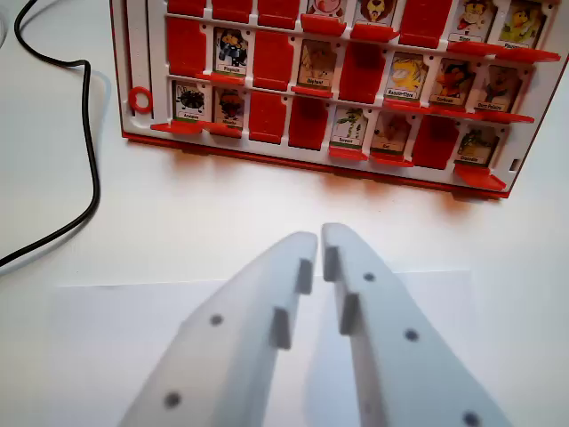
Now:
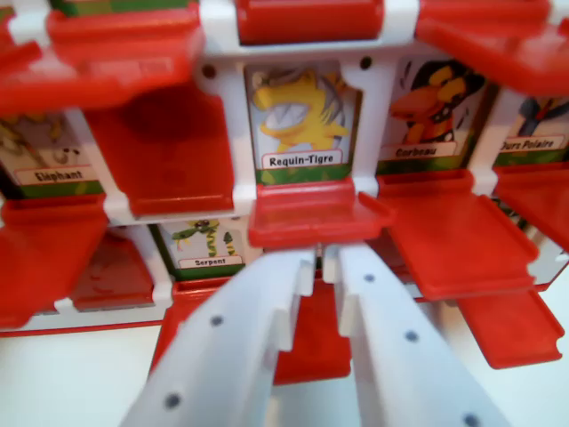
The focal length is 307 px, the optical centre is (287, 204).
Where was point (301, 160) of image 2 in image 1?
[400, 93]
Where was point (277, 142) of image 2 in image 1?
[394, 84]
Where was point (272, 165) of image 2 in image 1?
[389, 93]
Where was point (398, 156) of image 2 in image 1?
[437, 100]
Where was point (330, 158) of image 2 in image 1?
[411, 95]
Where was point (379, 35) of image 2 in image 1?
[436, 47]
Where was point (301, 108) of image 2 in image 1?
[406, 72]
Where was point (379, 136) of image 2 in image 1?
[431, 84]
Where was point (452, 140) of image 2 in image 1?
[459, 97]
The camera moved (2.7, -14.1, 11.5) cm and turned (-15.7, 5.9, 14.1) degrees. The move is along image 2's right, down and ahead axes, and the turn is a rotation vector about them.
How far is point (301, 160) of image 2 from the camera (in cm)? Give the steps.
In image 1: (400, 93)
Lens distortion: small
Corrected for the turn = (400, 93) rotated by (15.7, -5.9, -14.1) degrees = (336, -35)
Parallax in y = -35 − 160 = -195 px
Pixels from centre = -35 − 204 = -239 px
Depth = (focal length × move down − pixels from centre × move ahead) / parallax = (307 × (-14.1) − (-239) × 11.5) / (-195) = (-4328.7 − (-2748.5)) / (-195) = -1580.2 / (-195) = 8.1 cm
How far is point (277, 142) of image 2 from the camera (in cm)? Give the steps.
In image 1: (394, 84)
Lens distortion: small
Corrected for the turn = (394, 84) rotated by (15.7, -5.9, -14.1) degrees = (327, -45)
Parallax in y = -45 − 142 = -187 px
Pixels from centre = -45 − 204 = -249 px
Depth = (focal length × move down − pixels from centre × move ahead) / parallax = (307 × (-14.1) − (-249) × 11.5) / (-187) = (-4328.7 − (-2863.5)) / (-187) = -1465.2 / (-187) = 7.8 cm
